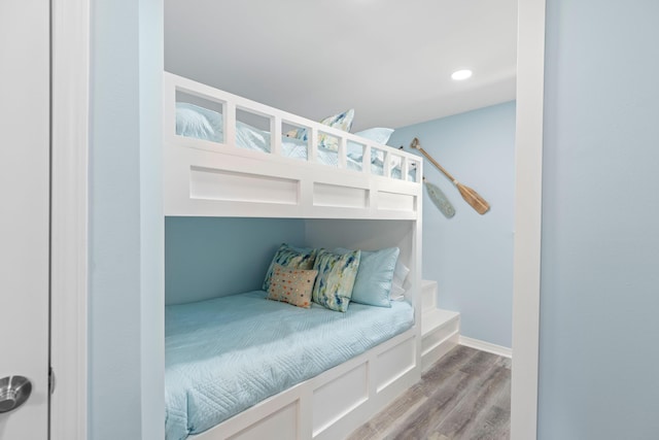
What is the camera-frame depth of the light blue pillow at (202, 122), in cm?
117.6
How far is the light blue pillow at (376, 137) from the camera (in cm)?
220.7
